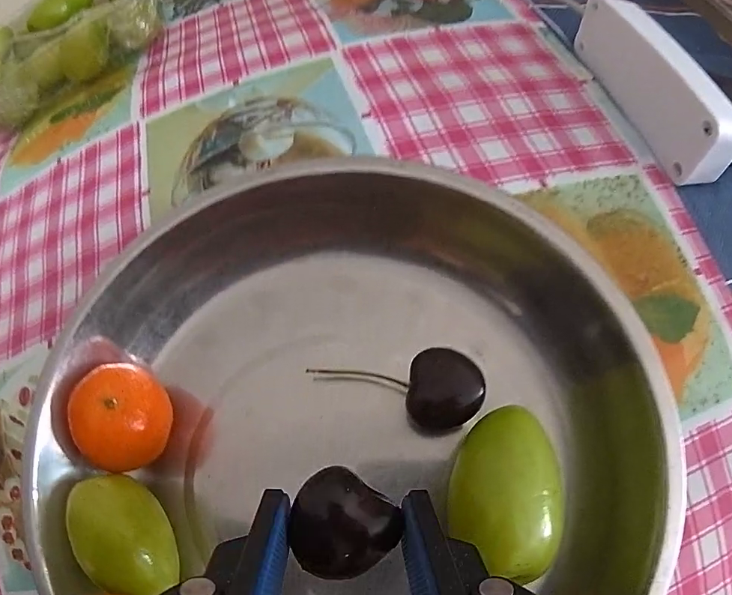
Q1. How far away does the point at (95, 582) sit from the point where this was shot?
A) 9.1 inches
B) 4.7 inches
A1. B

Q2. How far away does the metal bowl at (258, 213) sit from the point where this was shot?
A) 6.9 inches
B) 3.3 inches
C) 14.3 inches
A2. A

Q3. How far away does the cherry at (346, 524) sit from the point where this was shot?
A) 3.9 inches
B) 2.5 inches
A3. A

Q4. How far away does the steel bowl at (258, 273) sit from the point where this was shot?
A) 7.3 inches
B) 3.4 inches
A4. A

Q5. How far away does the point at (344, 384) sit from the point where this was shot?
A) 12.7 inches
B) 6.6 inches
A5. B

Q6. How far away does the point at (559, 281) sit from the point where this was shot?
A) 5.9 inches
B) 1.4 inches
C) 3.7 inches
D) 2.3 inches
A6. A

